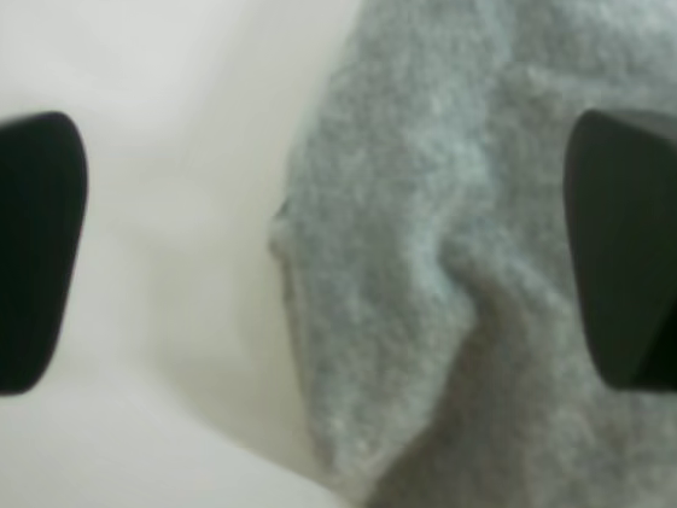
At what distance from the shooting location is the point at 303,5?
0.219 meters

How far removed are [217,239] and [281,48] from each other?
69 millimetres

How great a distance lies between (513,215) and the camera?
15.3 cm

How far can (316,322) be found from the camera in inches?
6.73

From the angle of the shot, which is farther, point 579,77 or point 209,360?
point 209,360

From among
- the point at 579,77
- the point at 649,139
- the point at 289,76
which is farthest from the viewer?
the point at 289,76

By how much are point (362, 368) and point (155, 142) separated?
0.114m

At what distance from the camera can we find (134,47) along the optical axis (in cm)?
22.8

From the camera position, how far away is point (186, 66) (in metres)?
0.225

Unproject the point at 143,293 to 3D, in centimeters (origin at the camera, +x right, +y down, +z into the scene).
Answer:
(-6.7, 1.3, 22.7)

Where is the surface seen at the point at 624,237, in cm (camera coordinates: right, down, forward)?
(3.5, -0.2, 8.1)

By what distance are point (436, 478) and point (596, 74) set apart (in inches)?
4.41

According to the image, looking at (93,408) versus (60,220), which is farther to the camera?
(93,408)

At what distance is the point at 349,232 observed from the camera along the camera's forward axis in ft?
0.544

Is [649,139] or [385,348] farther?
[385,348]

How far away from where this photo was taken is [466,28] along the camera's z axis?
16.3 cm

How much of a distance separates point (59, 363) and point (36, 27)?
12.2 centimetres

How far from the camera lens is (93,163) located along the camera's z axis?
230 mm

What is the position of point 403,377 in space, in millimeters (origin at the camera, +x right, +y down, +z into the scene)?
(16, 30, 166)

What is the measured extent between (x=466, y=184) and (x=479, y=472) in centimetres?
7.4

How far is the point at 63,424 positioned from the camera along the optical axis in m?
0.231

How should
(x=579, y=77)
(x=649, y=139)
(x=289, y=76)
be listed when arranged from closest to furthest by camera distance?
1. (x=649, y=139)
2. (x=579, y=77)
3. (x=289, y=76)

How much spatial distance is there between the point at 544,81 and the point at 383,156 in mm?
43
